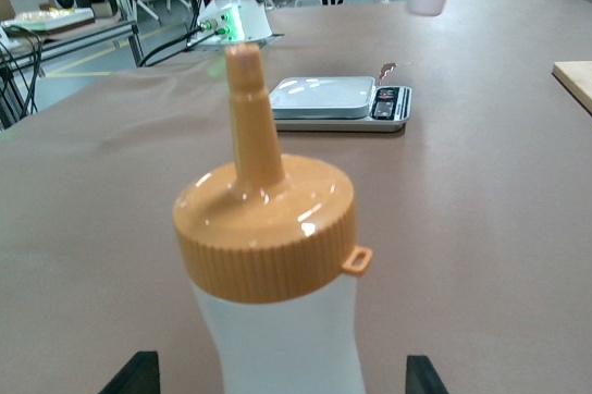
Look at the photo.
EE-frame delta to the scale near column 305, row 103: 0.1 inches right; 6.0 inches up; 16.4 inches forward
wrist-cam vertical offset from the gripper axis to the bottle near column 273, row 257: 2.2 inches up
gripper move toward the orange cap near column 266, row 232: 0.1 inches left; 2.4 inches up; 2.1 inches back
